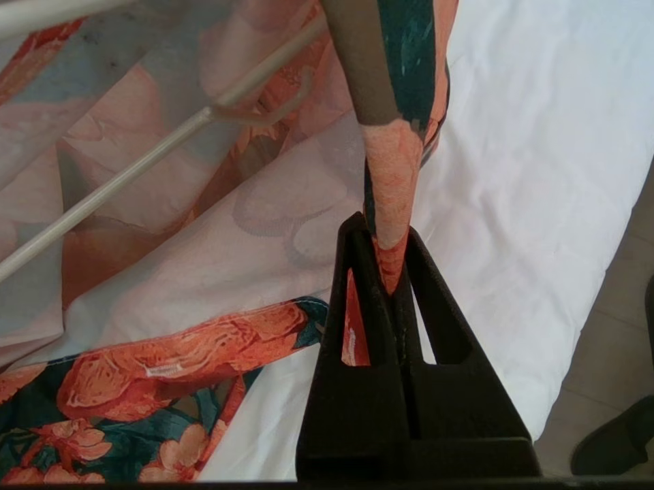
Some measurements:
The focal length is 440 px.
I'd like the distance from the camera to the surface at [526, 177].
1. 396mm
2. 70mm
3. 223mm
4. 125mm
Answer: 1.
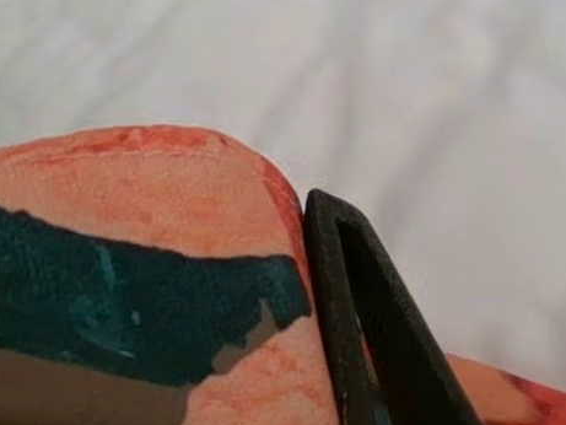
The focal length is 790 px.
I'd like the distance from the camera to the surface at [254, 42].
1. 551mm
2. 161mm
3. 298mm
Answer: 3.
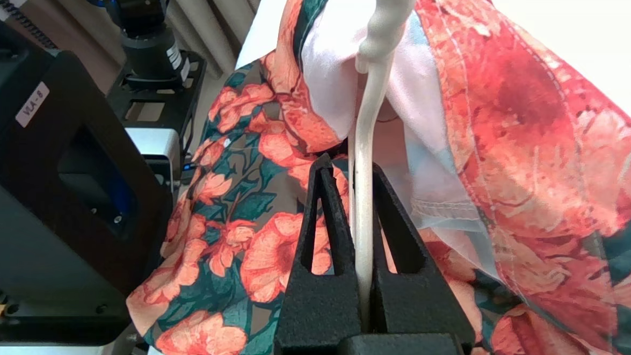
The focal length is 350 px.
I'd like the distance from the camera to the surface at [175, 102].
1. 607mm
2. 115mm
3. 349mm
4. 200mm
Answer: 1.
